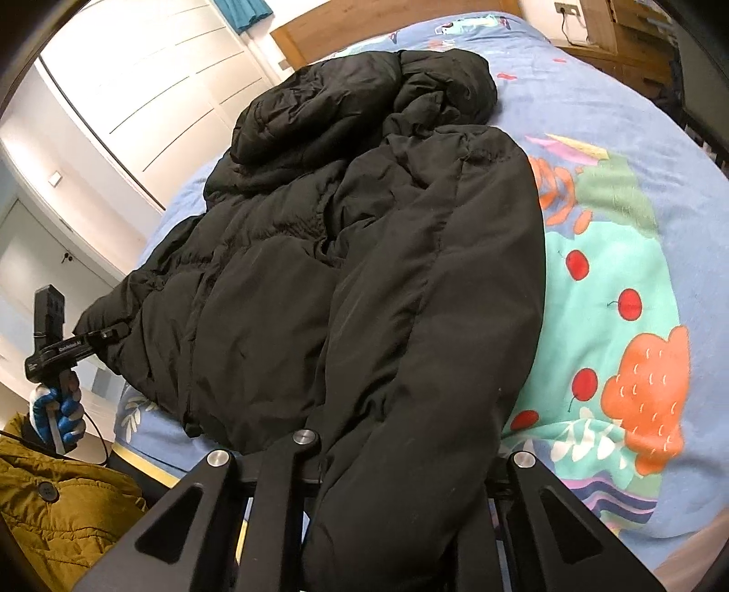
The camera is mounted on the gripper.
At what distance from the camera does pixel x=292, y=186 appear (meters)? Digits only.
0.233
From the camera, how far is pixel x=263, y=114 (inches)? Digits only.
9.1
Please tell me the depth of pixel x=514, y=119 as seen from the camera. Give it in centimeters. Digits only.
25.5
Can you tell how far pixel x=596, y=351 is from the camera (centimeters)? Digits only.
12.1
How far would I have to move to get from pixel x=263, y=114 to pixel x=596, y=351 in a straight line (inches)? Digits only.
14.0
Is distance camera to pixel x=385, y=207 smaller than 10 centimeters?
no
